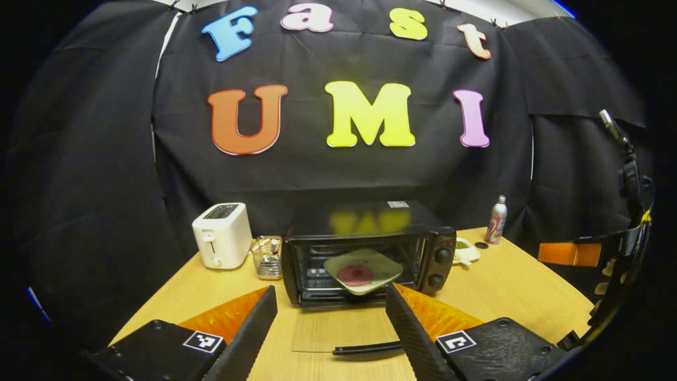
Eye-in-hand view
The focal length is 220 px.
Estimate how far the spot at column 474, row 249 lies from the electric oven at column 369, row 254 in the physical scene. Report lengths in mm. 334
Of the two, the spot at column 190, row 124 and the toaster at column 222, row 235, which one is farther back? spot at column 190, row 124
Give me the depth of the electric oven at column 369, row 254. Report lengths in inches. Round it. 20
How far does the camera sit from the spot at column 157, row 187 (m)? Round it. 0.63
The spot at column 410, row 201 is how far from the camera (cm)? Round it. 54
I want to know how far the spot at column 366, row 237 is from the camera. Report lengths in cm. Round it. 35
